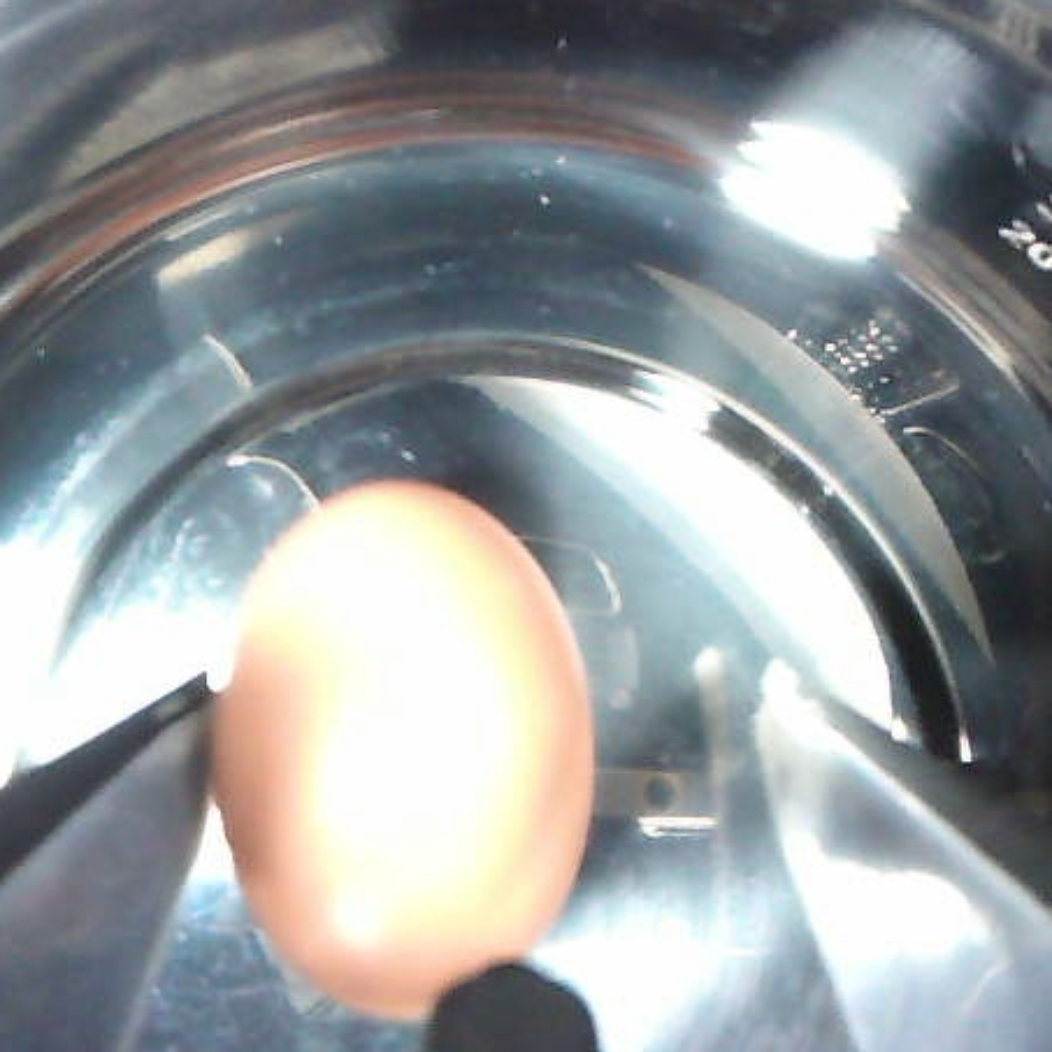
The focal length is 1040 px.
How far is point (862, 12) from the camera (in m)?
0.10
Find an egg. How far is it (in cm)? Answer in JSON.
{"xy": [402, 739], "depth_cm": 9.6}
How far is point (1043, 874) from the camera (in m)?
0.07
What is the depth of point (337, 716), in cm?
9.7
